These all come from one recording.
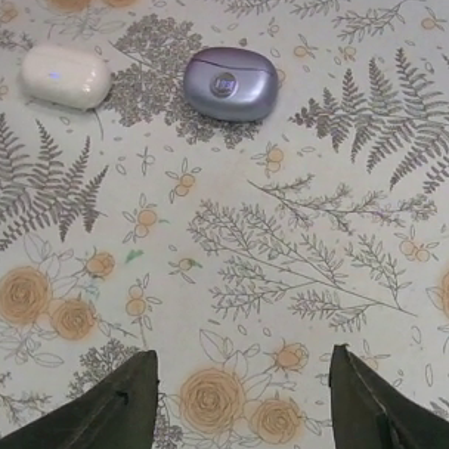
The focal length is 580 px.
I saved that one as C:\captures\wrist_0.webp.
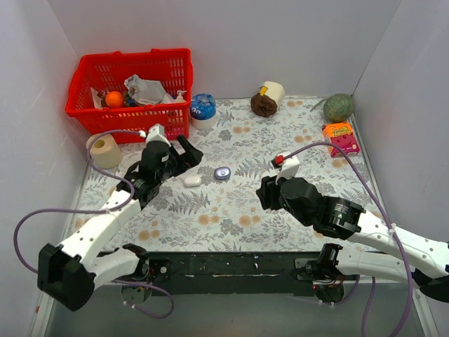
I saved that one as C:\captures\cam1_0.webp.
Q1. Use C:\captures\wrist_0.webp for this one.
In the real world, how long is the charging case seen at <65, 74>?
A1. Around 6.5 cm.

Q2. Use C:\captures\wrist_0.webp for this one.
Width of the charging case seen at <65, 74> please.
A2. Around 3.8 cm.

